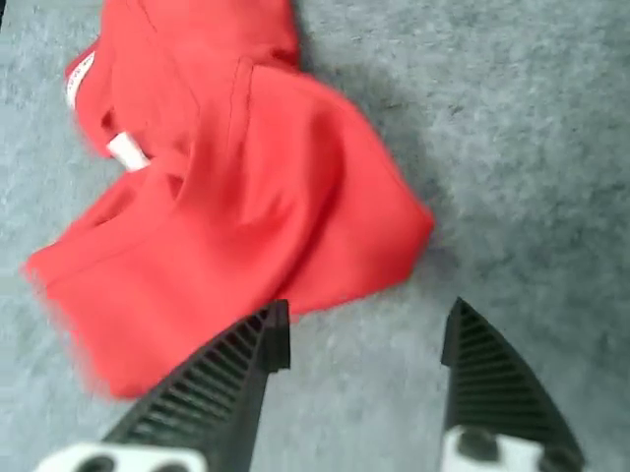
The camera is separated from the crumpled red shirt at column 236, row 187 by 7 inches.
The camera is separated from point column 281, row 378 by 8 inches.
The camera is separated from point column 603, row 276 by 6 inches.
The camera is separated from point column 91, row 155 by 10 inches.
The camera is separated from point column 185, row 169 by 7 inches.
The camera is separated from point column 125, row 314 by 8 inches.
